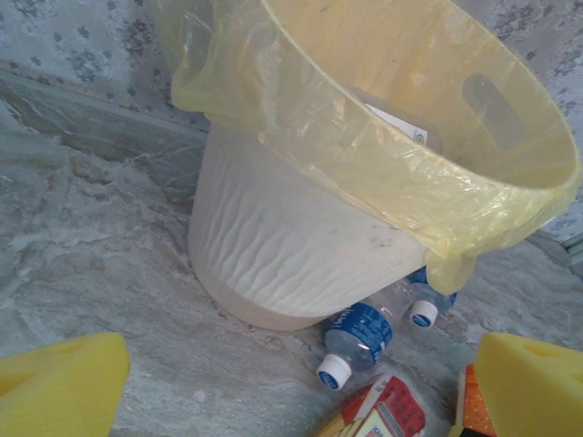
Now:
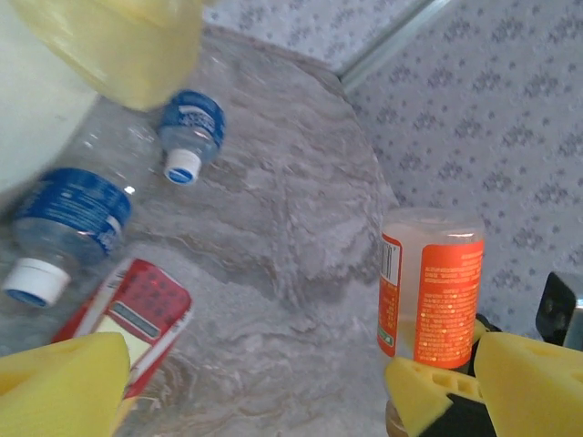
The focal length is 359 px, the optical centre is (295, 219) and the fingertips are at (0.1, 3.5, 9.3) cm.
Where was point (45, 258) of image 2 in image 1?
[342, 357]
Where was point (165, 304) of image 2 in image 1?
[409, 417]
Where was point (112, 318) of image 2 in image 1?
[378, 413]
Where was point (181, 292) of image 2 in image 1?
[420, 412]
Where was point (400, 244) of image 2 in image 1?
out of view
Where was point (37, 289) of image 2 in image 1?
[337, 375]
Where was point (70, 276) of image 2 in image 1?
[352, 373]
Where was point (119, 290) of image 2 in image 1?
[382, 394]
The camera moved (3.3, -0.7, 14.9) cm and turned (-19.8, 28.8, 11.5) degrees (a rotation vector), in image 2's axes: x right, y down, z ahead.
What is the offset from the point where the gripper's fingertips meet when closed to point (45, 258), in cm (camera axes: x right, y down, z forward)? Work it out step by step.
Same point in image 1: (342, 357)
Lens distortion: small
Without the rotation = (342, 357) rotated by (19.8, -28.8, -11.5) degrees = (172, 235)
Disparity in x = 172 - 45 = 127 px
Pixels from centre = 172 - 295 = -123 px
Depth = (focal length · move right - pixels from centre · move ahead) / disparity = (359 · 3.3 - (-123) · 14.9) / 127 = (1184.7 - (-1832.7)) / 127 = 3017.4 / 127 = 23.8 cm
Right of the camera ≈ -16.9 cm
Down from the camera ≈ 2.6 cm
Offset = (right, down, depth) - fingertips = (-16.9, 2.6, 23.8) - (0.1, 3.5, 9.3) = (-17.0, -0.9, 14.5) cm
Between the fingers? no
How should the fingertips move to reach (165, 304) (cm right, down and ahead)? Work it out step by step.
Same point in image 1: (409, 417)
Lens distortion: small
Without the rotation = (409, 417) rotated by (19.8, -28.8, -11.5) degrees = (242, 265)
Disparity in x = 242 - 165 = 77 px
Pixels from centre = 242 - 295 = -53 px
Depth = (focal length · move right - pixels from centre · move ahead) / disparity = (359 · 3.3 - (-53) · 14.9) / 77 = (1184.7 - (-789.7)) / 77 = 1974.4 / 77 = 25.6 cm
Right of the camera = (x - centre x) · depth / focal length = (165 - 295) · 25.6 / 359 = -9.3 cm
Down from the camera = (y - centre y) · depth / focal length = (304 - 219) · 25.6 / 359 = 6.1 cm
Offset = (right, down, depth) - fingertips = (-9.3, 6.1, 25.6) - (0.1, 3.5, 9.3) = (-9.4, 2.6, 16.3) cm
Between the fingers? no
